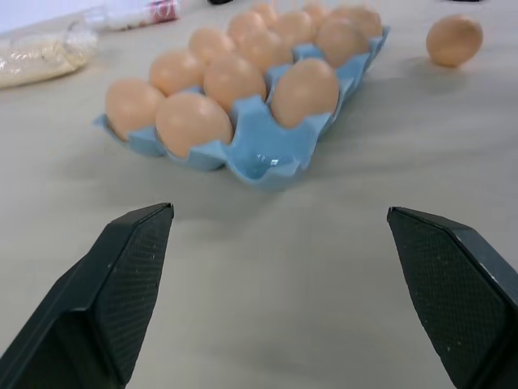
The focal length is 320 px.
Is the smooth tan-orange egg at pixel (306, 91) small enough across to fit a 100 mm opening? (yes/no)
yes
